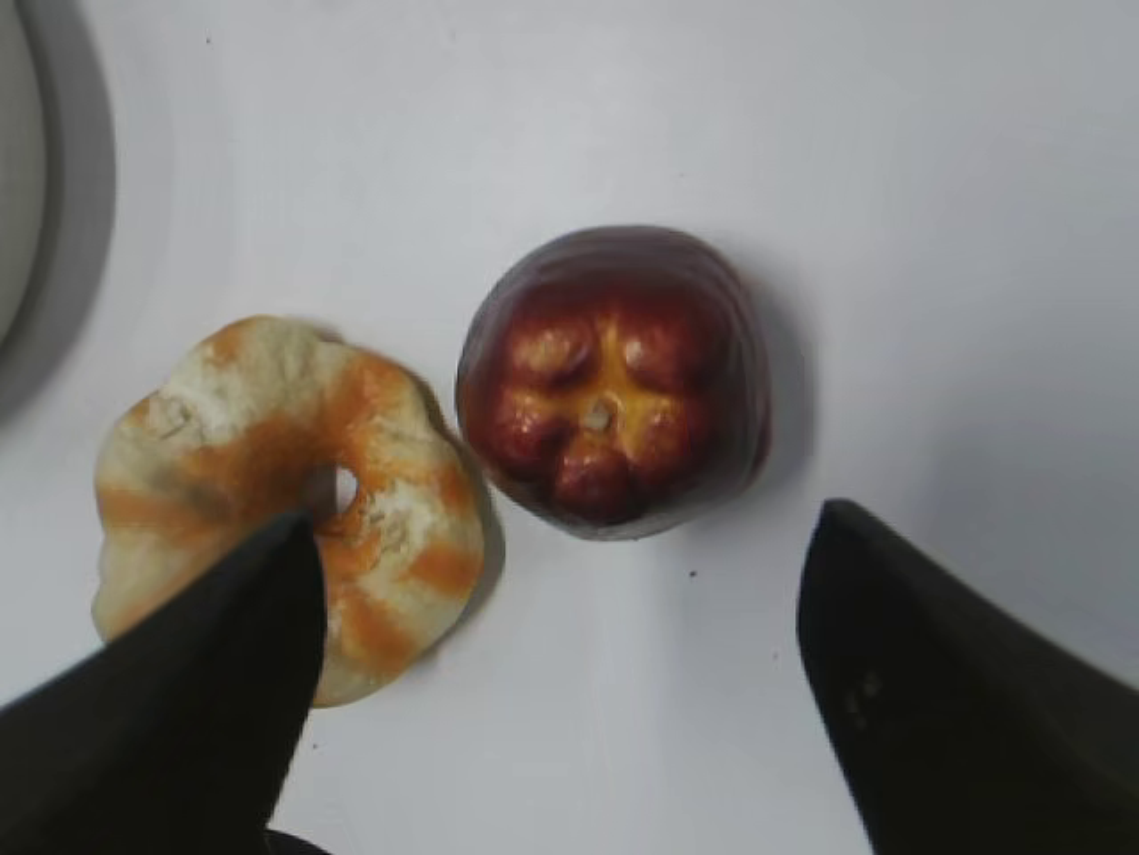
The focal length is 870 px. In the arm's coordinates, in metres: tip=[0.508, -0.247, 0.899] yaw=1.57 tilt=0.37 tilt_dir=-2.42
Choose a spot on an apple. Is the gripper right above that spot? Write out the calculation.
Apple: at (614, 383)
Going straight down, the gripper lands at: (614, 501)
Error right in the image ≈ 0.000 m
Error up in the image ≈ 0.022 m
Image right, in the arm's axes = (cos(yaw), sin(yaw)) = (cos(1.57), sin(1.57)) = (0.001, 1.000)
Image up, in the arm's axes = (-sin(yaw), cos(yaw)) = (-1.000, 0.001)
Move = error right * image right + error up * image up = 0.000 * (0.001, 1.000) + 0.022 * (-1.000, 0.001) = (-0.022, 0.000) m
Target = tip + move = (0.508, -0.247) + (-0.022, 0.000) = (0.486, -0.247) m
Length of the move = sqrt((-0.022)^2 + 0.000^2) = 0.022 m
Lined up (within 0.02 m)? 0.022 >= 0.02, so no
